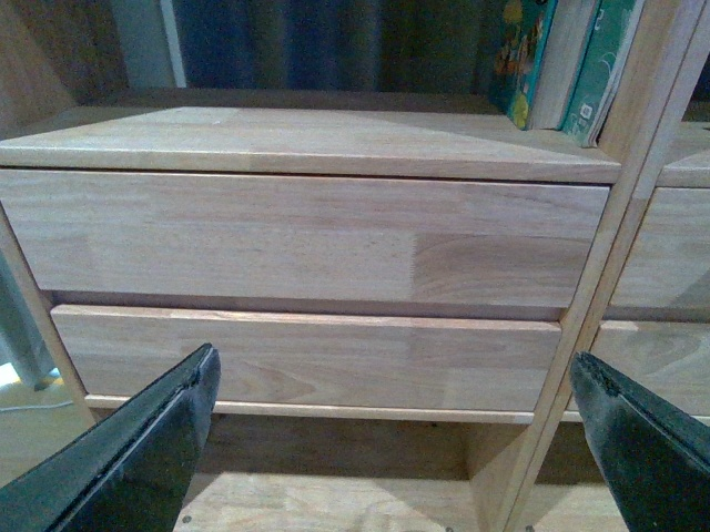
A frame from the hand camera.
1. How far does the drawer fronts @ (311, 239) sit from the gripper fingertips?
12.9 in
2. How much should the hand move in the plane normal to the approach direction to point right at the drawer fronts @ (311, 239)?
left: 2.0 in, then down: 4.5 in
